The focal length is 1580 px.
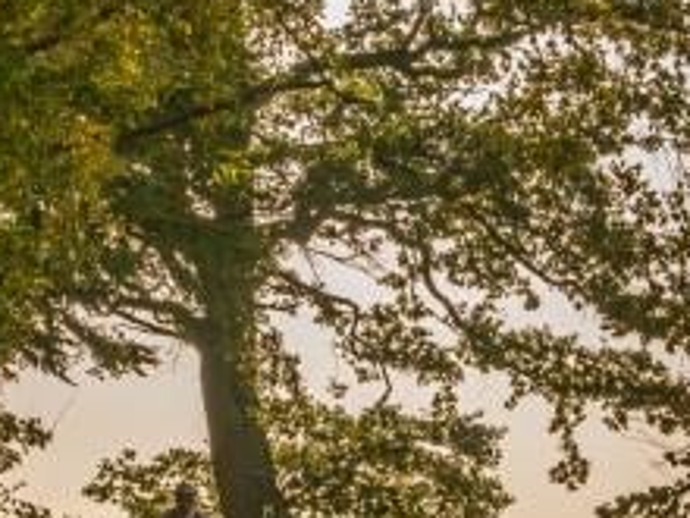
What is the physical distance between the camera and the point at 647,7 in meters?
19.8

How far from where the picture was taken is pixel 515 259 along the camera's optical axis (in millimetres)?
25551

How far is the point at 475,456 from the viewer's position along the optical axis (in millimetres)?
28647

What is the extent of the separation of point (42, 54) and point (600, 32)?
7827 millimetres

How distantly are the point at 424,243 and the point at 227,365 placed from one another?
26.2ft

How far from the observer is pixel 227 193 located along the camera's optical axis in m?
28.8

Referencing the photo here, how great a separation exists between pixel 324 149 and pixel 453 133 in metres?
2.60

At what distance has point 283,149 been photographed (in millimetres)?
26910

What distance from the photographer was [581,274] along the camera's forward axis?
77.8 ft

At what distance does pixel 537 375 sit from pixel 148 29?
7644 mm

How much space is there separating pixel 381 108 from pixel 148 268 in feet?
25.6

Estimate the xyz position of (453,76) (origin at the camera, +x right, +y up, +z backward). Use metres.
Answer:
(1.82, 3.01, -26.57)

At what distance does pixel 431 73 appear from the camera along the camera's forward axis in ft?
87.4

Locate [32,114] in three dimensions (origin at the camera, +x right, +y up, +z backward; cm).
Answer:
(-392, 179, -2052)

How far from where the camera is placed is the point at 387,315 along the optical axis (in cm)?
2759

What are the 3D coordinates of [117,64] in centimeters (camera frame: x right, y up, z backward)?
(-299, 255, -2153)

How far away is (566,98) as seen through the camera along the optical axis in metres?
18.7
